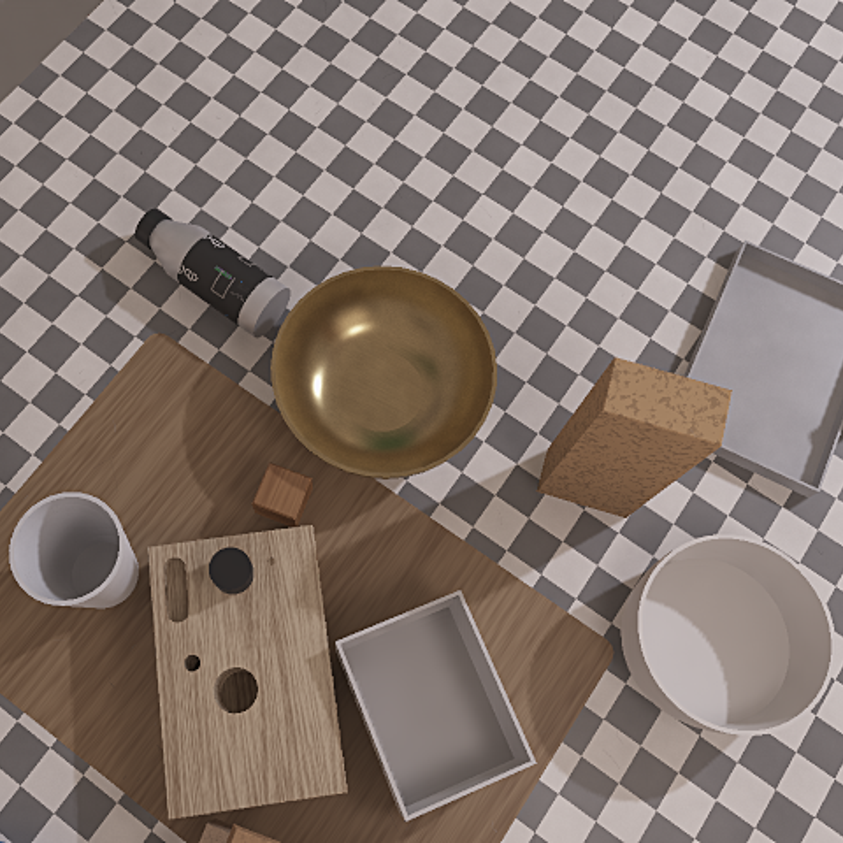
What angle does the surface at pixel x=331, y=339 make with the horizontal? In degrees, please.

37 degrees.

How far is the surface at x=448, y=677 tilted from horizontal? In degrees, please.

0 degrees.

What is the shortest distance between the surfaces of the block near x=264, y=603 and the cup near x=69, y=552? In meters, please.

0.01 metres.

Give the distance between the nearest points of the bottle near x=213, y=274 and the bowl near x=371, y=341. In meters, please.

0.02 metres.

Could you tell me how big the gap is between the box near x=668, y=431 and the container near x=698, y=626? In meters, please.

0.04 metres.

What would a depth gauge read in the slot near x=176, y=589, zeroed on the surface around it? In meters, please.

0.01 metres.

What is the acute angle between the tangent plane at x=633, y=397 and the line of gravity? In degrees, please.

90 degrees.

